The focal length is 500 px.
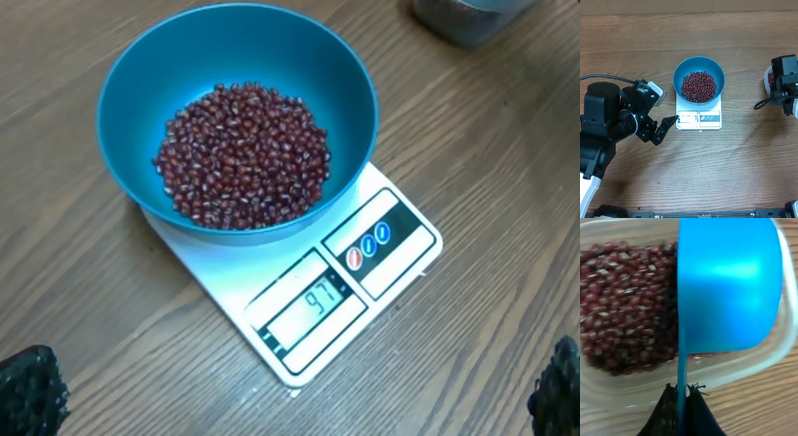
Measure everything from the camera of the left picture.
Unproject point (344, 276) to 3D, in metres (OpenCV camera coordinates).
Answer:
(0.038, 0.039, 0.345)

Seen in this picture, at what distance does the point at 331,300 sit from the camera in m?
0.34

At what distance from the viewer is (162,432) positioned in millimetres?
319

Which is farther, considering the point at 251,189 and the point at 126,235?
the point at 126,235

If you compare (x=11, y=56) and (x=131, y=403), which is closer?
(x=131, y=403)

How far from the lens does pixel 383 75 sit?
1.448 feet

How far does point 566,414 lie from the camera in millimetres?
89

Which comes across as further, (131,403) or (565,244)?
(565,244)

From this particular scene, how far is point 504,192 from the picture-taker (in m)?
0.40

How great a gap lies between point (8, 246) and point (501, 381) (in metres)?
0.36

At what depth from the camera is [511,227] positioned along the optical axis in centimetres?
38.2

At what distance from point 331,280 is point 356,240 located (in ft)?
0.12

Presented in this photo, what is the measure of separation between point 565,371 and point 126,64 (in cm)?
29.9

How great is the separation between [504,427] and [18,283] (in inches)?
13.50

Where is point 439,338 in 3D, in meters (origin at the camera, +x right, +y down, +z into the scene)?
(0.104, 0.083, 0.346)

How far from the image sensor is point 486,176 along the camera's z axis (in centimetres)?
40.0

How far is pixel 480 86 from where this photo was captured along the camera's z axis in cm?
43.9

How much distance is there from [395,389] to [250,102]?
0.22 meters

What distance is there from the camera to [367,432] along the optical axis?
32.2cm

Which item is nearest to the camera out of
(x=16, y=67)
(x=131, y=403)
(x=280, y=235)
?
(x=280, y=235)

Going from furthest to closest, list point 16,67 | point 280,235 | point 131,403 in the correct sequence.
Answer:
point 16,67
point 131,403
point 280,235

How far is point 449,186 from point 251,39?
190mm

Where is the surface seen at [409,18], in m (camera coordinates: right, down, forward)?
(0.116, -0.193, 0.471)
